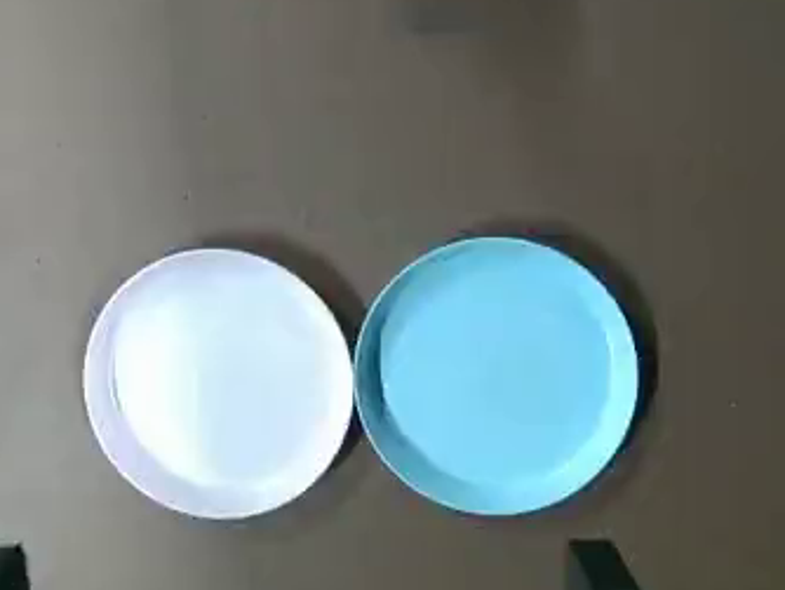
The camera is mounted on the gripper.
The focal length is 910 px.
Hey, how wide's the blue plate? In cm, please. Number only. 18.6
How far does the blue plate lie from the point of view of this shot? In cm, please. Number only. 60.3
